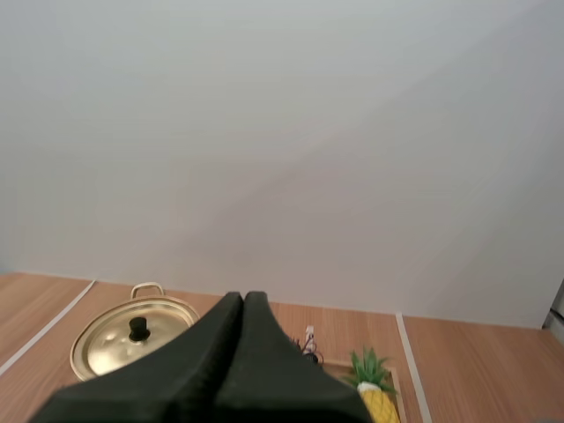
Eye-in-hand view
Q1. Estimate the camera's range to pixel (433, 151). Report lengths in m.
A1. Somewhere near 0.511 metres.

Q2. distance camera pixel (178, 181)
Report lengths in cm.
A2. About 58.6 centimetres.

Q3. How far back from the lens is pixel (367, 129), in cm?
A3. Roughly 51.0 centimetres from the viewpoint.

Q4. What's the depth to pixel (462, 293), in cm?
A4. It's 60.7 centimetres away.

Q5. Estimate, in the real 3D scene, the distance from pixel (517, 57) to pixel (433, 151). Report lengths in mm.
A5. The distance is about 156 millimetres.

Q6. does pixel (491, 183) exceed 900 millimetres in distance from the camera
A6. No.

